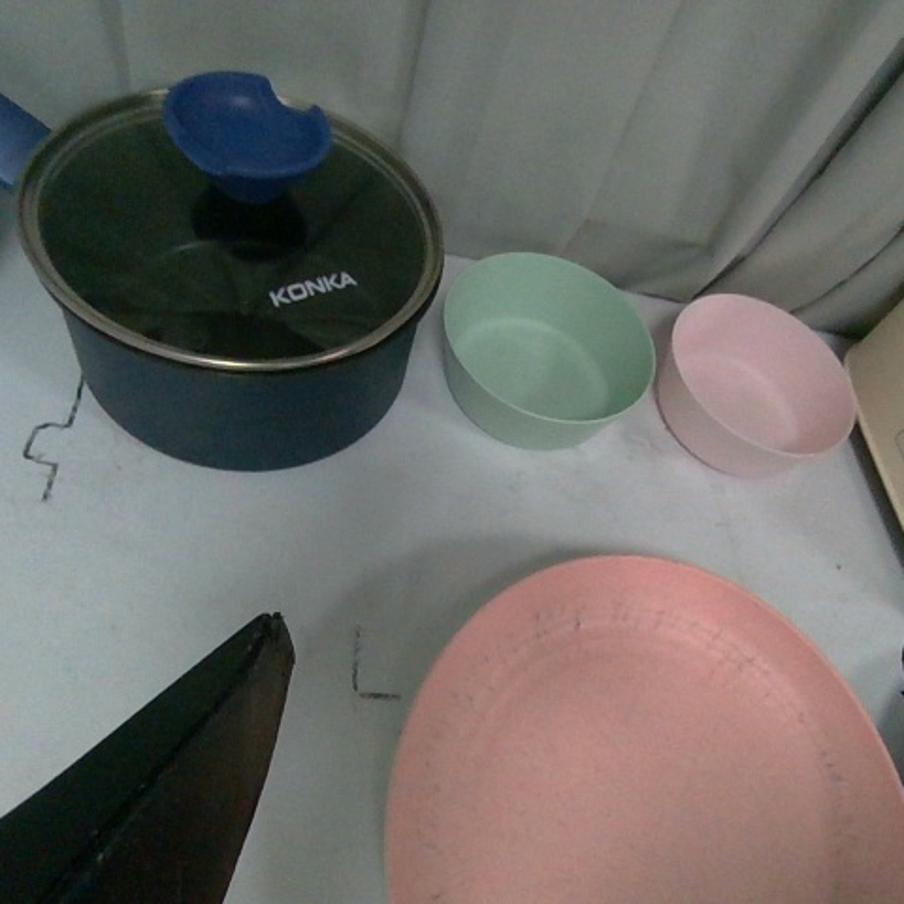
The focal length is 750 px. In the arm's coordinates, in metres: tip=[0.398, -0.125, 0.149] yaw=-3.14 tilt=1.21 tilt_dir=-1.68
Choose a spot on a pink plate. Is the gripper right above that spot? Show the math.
Pink plate: pixel (629, 735)
Where the gripper would land: (345, 891)
Error right in the image ≈ 0.113 m
Error up in the image ≈ 0.065 m
Image right, in the arm's axes = (cos(yaw), sin(yaw)) = (cos(-3.14), sin(-3.14)) = (-1.000, -0.002)
Image up, in the arm's axes = (-sin(yaw), cos(yaw)) = (0.002, -1.000)
Move = error right * image right + error up * image up = 0.113 * (-1.000, -0.002) + 0.065 * (0.002, -1.000) = (-0.113, -0.065) m
New position = tip + move = (0.398, -0.125) + (-0.113, -0.065) = (0.285, -0.190) m
Length of the move = sqrt((-0.113)^2 + (-0.065)^2) = 0.130 m
Lined up (within 0.02 m)? 0.130 >= 0.02, so no
